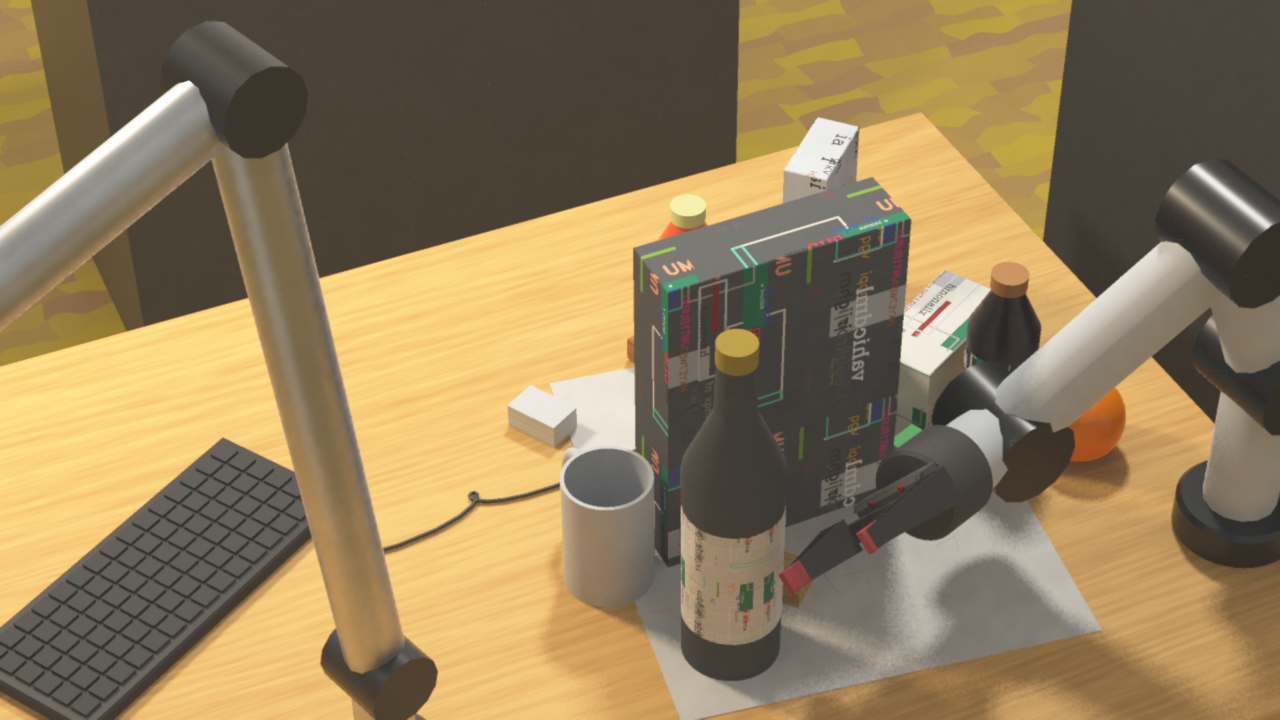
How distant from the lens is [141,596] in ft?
6.40

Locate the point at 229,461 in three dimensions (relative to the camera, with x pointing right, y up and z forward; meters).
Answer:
(-0.337, -0.083, 2.070)

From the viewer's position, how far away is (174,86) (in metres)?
1.39

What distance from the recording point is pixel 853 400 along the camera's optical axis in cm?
196.7

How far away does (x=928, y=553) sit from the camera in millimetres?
2001

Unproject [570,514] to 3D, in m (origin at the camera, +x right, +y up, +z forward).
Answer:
(-0.053, -0.117, 1.912)

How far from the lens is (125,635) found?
191.8 centimetres

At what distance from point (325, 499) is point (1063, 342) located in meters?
0.58

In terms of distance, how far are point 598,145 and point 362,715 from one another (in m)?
1.87

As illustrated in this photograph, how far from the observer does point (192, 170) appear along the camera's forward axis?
4.542 feet

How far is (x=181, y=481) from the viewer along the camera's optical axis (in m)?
2.05

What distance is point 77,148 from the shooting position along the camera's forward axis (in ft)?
11.57

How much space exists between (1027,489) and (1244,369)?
185mm

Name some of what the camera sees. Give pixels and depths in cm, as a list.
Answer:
- keyboard [153,586]: 195.7 cm
- box [806,328]: 189.4 cm

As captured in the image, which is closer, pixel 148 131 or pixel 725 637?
pixel 148 131

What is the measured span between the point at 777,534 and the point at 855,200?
0.861 feet

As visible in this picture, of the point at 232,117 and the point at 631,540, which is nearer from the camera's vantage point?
the point at 232,117
